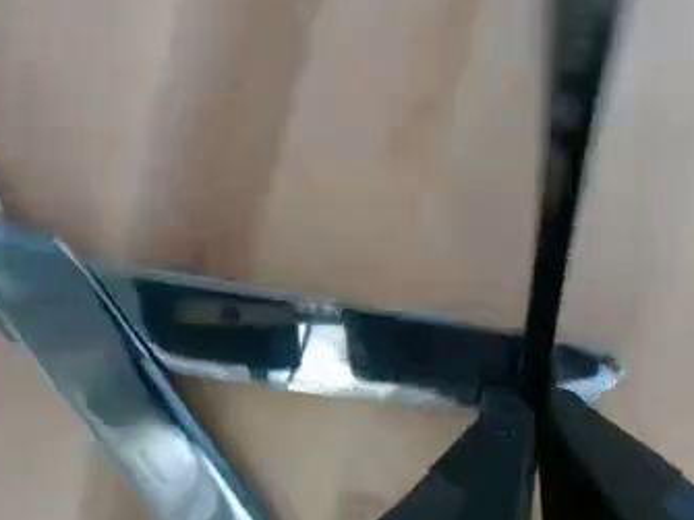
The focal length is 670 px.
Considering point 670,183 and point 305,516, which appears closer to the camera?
point 670,183

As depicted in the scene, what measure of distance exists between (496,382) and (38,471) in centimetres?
8.1

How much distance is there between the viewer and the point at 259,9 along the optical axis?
10.5cm

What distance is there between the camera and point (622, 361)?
0.105 m

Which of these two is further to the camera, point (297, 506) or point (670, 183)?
point (297, 506)

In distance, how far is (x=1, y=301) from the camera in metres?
0.118

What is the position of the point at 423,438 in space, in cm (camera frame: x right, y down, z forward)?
(1.3, 3.0, 11.3)

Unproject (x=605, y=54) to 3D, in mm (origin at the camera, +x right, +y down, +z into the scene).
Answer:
(39, -31, 98)

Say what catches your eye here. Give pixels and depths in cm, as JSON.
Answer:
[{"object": "black utensil", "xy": [556, 177], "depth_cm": 10.2}]

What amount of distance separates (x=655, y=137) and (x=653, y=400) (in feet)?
0.143

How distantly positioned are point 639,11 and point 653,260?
0.124 ft

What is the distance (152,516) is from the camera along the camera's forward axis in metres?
0.123

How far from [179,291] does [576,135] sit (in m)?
0.068

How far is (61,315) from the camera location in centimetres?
11.7

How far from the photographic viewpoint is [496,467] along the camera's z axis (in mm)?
72

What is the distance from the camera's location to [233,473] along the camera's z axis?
0.394ft

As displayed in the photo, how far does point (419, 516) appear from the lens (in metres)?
0.062
